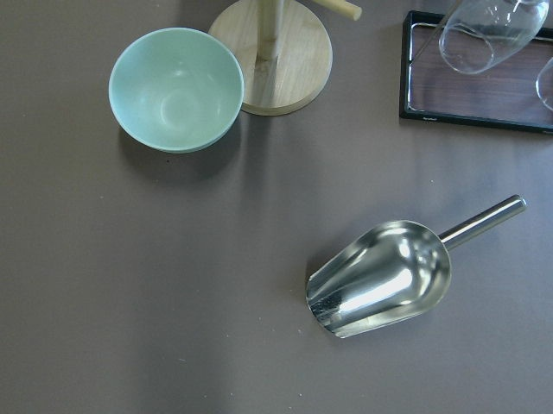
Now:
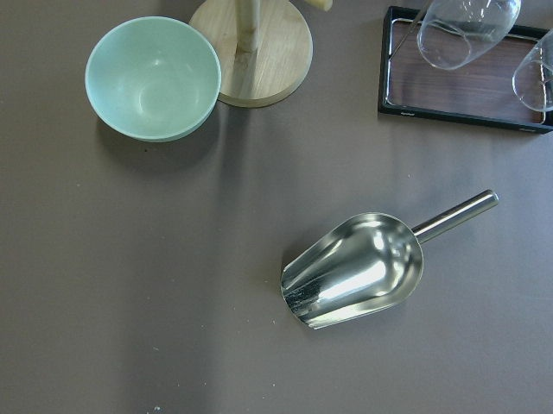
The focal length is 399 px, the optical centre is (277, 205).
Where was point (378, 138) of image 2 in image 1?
[400, 144]
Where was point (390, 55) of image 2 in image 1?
[410, 60]
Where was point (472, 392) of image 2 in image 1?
[501, 400]
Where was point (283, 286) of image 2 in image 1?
[309, 296]
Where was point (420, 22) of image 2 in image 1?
[443, 27]
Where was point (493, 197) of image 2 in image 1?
[521, 202]
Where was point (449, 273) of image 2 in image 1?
[476, 280]
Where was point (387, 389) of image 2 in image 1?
[415, 398]
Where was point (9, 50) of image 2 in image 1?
[30, 63]
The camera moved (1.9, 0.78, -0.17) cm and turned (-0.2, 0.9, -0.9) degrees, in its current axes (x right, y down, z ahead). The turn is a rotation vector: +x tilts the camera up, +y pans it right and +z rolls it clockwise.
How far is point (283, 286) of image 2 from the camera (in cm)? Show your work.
Match in image 1: (309, 296)
Lens distortion: small
Without the rotation = (309, 296) rotated by (0.2, -0.9, 0.9) degrees = (301, 295)
Disparity in x = 301 - 283 = 18 px
Pixels from centre = 301 - 277 = 24 px
Depth = (focal length × move right - pixels from centre × move ahead) / disparity = (399 × 1.9 - 24 × (-0.17)) / 18 = (758.1 - (-4.08)) / 18 = 762.18 / 18 = 42.3 cm
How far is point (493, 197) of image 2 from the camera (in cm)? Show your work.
Match in image 1: (521, 202)
Lens distortion: small
Without the rotation = (521, 202) rotated by (0.2, -0.9, 0.9) degrees = (513, 204)
Disparity in x = 513 - 493 = 20 px
Pixels from centre = 513 - 277 = 236 px
Depth = (focal length × move right - pixels from centre × move ahead) / disparity = (399 × 1.9 - 236 × (-0.17)) / 20 = (758.1 - (-40.12)) / 20 = 798.22 / 20 = 39.9 cm
